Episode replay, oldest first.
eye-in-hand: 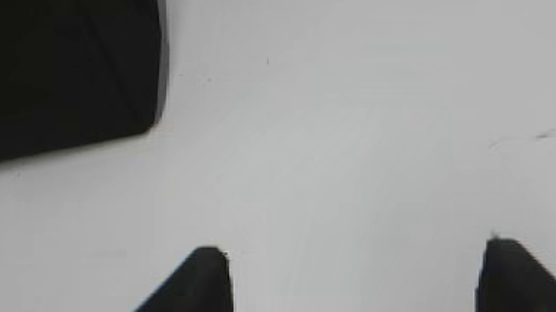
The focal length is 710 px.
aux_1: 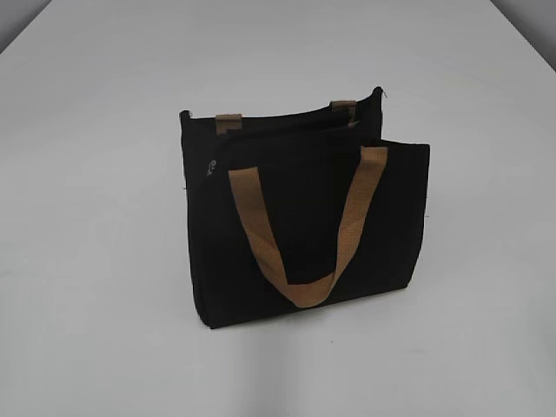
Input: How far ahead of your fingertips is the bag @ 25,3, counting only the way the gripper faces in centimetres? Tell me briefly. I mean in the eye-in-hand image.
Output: Approximately 21.9 cm.
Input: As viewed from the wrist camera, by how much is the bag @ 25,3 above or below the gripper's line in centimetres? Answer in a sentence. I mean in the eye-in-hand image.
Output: Offset is 0.2 cm up.
